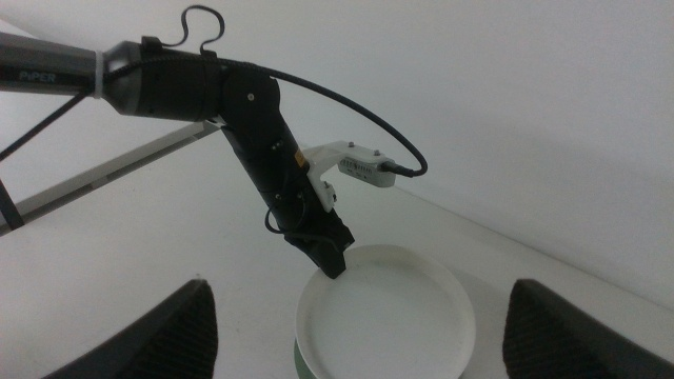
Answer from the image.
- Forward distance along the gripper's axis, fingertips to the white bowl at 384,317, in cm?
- Around 34.2 cm forward.
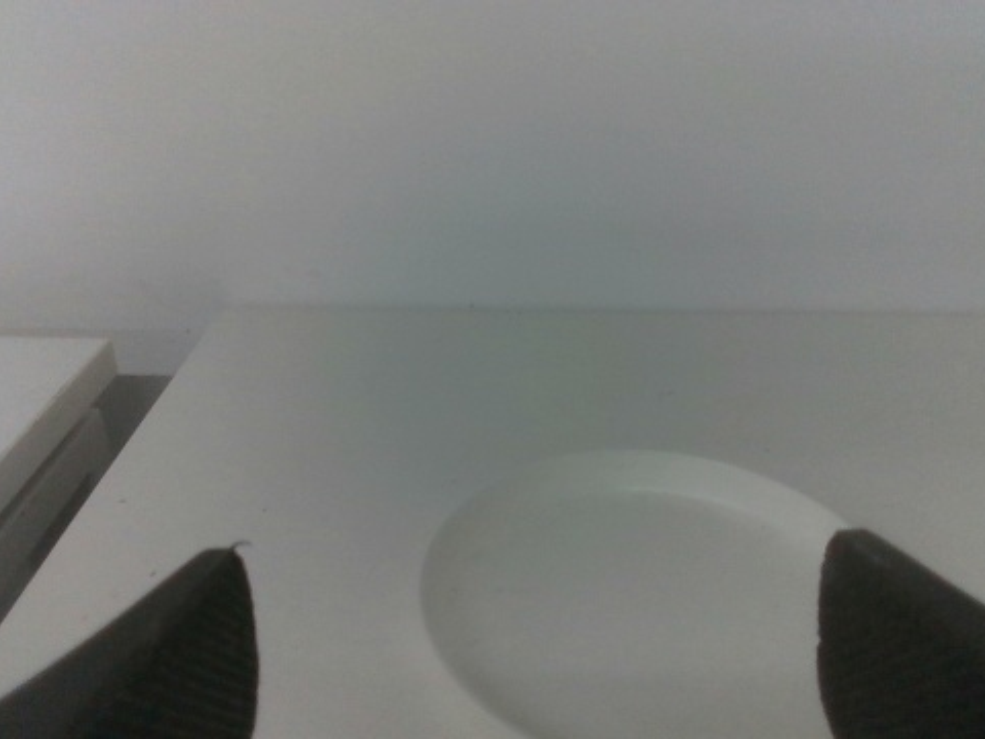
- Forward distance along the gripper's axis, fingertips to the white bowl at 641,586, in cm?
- Around 22.3 cm forward.
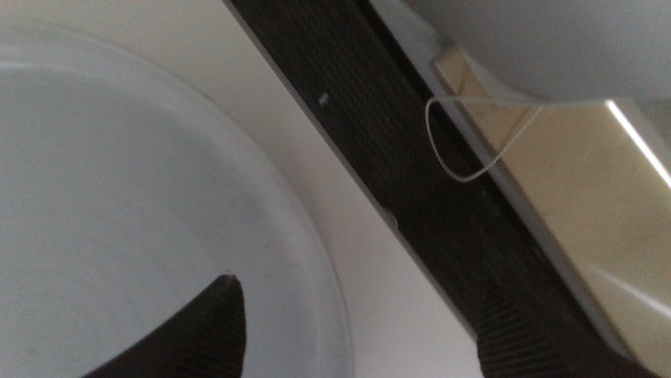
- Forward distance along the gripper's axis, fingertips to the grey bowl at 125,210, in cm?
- Around 3.1 cm forward.
